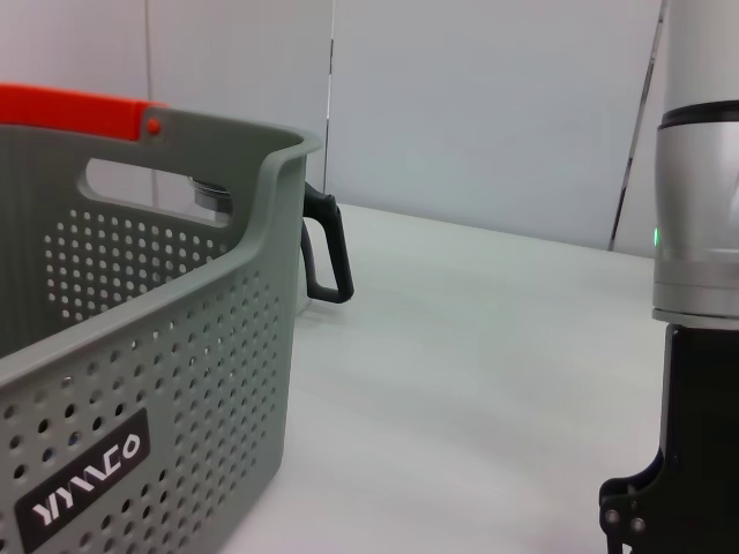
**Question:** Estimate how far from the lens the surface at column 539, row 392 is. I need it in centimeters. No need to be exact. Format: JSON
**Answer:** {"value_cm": 51}

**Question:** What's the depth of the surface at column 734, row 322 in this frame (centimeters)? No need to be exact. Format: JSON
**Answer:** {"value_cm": 27}

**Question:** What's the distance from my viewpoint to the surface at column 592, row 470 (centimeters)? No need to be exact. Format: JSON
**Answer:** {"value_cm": 43}

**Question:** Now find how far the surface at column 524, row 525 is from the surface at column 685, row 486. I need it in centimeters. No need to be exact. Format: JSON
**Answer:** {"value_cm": 12}

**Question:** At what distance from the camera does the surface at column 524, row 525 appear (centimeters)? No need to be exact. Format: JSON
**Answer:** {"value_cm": 38}

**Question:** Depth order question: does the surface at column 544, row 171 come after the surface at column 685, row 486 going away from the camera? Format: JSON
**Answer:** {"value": true}

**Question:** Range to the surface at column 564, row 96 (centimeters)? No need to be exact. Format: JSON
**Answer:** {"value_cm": 80}

